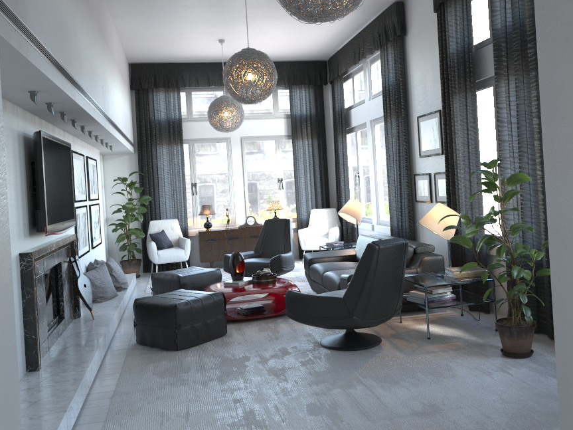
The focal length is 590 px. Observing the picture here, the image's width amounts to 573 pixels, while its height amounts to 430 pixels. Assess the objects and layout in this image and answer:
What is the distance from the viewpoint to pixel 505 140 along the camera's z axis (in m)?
4.67

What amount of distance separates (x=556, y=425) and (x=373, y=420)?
0.89m

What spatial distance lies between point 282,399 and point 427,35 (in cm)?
430

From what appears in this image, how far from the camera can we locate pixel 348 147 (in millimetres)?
9531

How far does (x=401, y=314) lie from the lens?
5.39 meters

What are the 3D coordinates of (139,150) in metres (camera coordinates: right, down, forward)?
(-2.31, -1.01, 9.29)

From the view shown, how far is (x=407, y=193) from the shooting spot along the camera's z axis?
6.86 meters

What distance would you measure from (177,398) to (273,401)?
62 cm

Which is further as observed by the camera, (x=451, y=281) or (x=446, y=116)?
(x=446, y=116)

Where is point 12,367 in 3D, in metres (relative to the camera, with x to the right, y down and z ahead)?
(-0.55, 0.31, 1.23)

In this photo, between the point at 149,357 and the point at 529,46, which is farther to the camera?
the point at 149,357

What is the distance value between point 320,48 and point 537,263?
5.49 meters

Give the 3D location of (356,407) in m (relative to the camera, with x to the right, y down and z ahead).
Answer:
(0.39, 1.05, 3.27)

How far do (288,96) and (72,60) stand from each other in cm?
619

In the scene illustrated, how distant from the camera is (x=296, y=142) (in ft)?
32.0

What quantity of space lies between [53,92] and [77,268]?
236cm

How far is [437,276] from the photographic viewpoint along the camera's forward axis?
4947 millimetres

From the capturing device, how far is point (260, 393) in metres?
3.62

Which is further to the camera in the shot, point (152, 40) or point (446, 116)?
point (152, 40)

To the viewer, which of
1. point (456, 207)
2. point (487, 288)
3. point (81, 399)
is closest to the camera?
point (81, 399)

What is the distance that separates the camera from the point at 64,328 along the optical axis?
196 inches

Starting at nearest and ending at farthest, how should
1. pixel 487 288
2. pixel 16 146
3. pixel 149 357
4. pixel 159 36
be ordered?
pixel 16 146, pixel 149 357, pixel 487 288, pixel 159 36

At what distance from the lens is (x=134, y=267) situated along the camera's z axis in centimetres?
886
